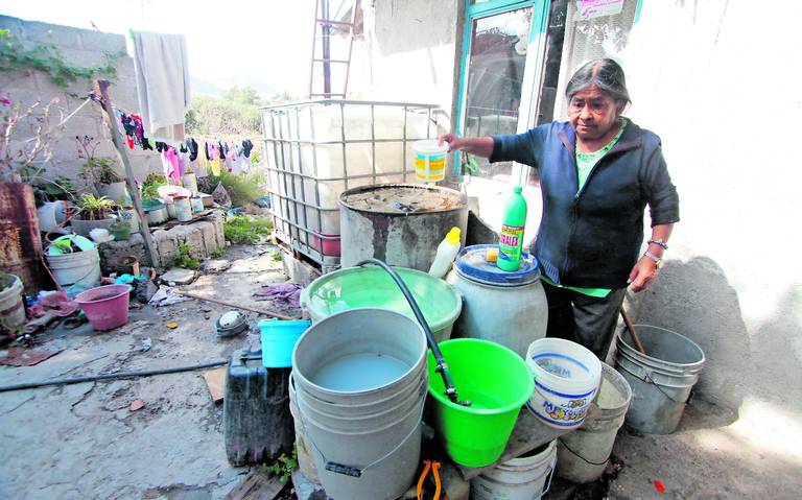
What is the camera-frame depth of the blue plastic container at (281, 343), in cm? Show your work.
Opposite edges: (257, 324), (311, 324)
Real span across the view: about 29.2 cm
Apparent span = 311 - 257 = 54 px
Focal length: about 360 px
Depth = focal length * real span / apparent span = 360 * 29.2 / 54 = 194.7 cm
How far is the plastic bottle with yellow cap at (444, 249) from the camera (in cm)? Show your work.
Opposite edges: (458, 227), (433, 276)
Real span across the view: about 36.8 cm
Apparent span = sqrt((458 - 433)^2 + (276 - 227)^2) = 55 px
Depth = focal length * real span / apparent span = 360 * 36.8 / 55 = 240.9 cm
